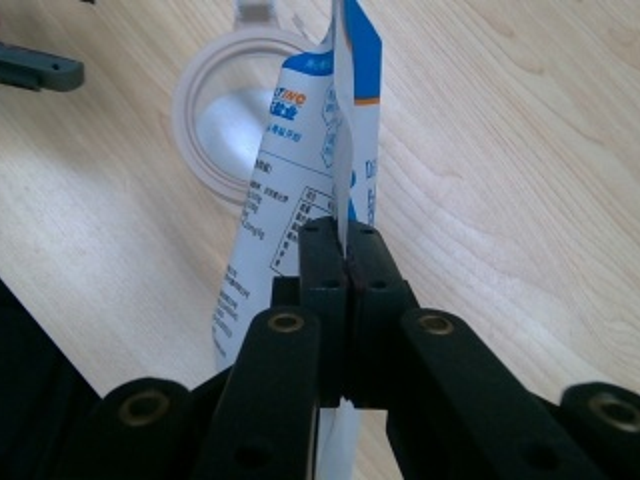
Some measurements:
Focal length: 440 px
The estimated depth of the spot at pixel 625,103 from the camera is 12.3in.
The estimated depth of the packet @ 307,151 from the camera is 4.9in.
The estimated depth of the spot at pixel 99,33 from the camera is 10.6in.
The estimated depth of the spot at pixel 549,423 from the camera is 2.1in.
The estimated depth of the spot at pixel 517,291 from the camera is 11.7in.
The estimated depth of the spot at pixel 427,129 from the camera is 11.5in.
